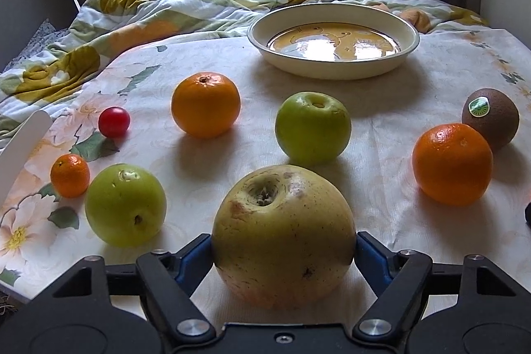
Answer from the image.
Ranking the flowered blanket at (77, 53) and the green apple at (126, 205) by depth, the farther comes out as the flowered blanket.
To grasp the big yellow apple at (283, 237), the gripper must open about 61 mm.
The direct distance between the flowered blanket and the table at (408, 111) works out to 981 mm.
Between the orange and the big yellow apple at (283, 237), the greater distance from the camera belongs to the orange.
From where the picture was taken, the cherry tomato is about 246 mm away.
